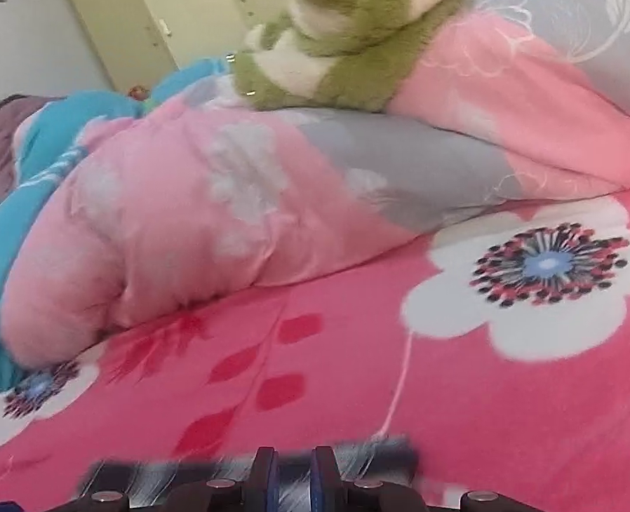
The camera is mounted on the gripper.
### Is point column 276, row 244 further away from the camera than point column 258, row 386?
Yes

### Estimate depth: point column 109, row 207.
58.1 cm

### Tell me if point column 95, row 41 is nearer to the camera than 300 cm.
Yes

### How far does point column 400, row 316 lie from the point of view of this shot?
43.6 cm

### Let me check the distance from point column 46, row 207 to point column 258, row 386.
43.0 cm

